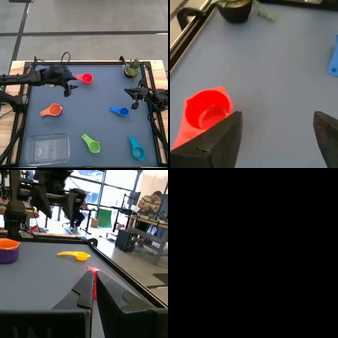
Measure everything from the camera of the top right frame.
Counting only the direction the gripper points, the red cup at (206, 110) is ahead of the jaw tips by 7.1 inches.
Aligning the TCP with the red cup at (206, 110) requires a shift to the left.
